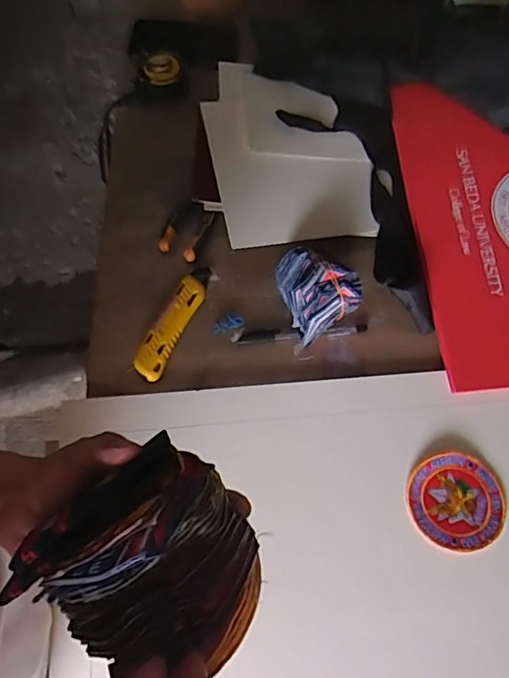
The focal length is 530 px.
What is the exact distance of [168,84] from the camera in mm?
716

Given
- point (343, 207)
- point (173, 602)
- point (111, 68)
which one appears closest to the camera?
point (173, 602)

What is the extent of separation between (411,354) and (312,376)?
0.111 meters

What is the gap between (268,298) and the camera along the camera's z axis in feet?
2.031

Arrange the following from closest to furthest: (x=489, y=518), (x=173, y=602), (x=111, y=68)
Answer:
(x=173, y=602) → (x=489, y=518) → (x=111, y=68)

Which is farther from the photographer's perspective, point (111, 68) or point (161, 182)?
point (111, 68)

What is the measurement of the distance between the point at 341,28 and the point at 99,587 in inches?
25.12

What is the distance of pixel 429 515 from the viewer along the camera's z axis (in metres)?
0.518

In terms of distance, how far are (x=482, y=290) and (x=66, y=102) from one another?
57.88 inches

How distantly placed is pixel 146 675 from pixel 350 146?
58.0 cm

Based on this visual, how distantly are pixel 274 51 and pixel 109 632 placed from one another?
616 mm

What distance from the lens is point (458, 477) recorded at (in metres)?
0.531

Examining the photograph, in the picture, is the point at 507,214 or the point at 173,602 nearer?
the point at 173,602

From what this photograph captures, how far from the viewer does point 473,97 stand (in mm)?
641

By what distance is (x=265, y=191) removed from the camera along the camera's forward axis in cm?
60.7

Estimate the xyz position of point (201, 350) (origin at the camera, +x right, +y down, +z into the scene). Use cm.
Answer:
(-5.9, 1.2, 59.4)

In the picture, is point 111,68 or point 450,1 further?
point 111,68

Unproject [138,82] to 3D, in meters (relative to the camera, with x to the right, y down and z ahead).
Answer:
(-0.153, -0.339, 0.704)

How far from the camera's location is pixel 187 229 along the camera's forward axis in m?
0.639

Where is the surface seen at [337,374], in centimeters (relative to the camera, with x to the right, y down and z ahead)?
(9.0, 3.9, 57.7)

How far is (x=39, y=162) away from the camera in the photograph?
5.433 feet

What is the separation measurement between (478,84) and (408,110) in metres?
0.085

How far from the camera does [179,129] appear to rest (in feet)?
2.231
